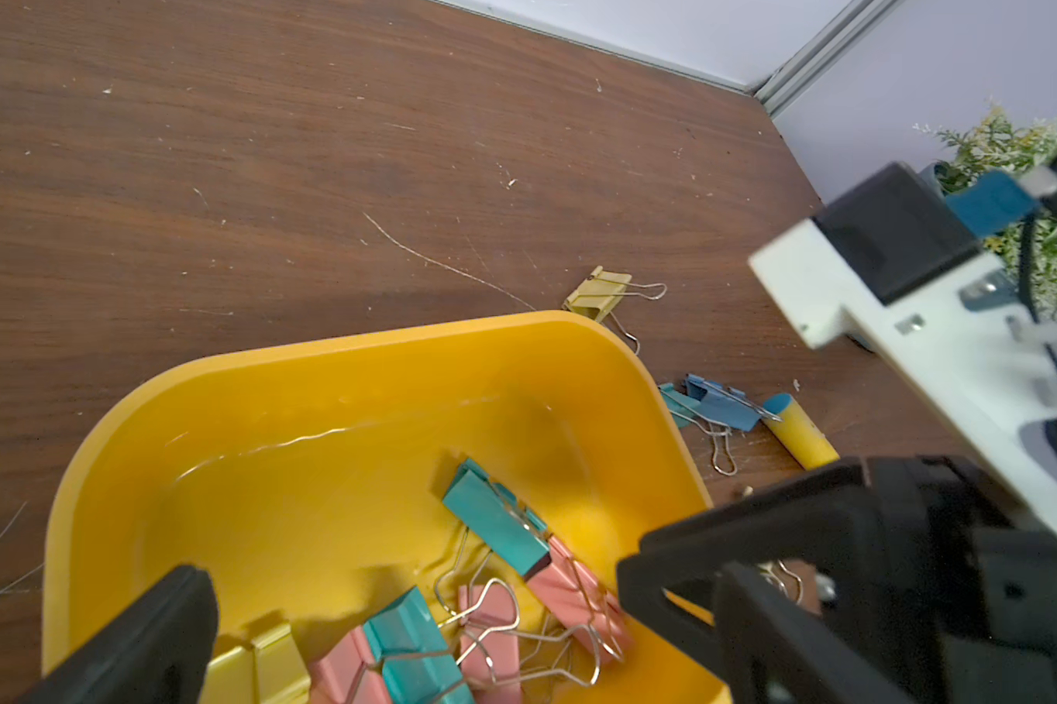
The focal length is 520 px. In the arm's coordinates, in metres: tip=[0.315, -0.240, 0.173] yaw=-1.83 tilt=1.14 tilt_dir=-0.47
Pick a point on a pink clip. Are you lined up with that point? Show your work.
Pink clip: at (567, 587)
Spot straight below the gripper: (296, 632)
Gap right in the image ≈ 0.121 m
Gap up in the image ≈ 0.019 m
Image right, in the arm's axes = (cos(yaw), sin(yaw)) = (cos(-1.83), sin(-1.83)) = (-0.256, -0.967)
Image up, in the arm's axes = (-sin(yaw), cos(yaw)) = (0.967, -0.256)
Move = gap right · image right + gap up · image up = 0.121 · (-0.256, -0.967) + 0.019 · (0.967, -0.256) = (-0.013, -0.122) m
Goal = tip + move = (0.315, -0.240) + (-0.013, -0.122) = (0.302, -0.362) m
Length of the move = √((-0.013)² + (-0.122)²) = 0.123 m
Lined up (within 0.02 m)? 0.123 ≥ 0.02, so no
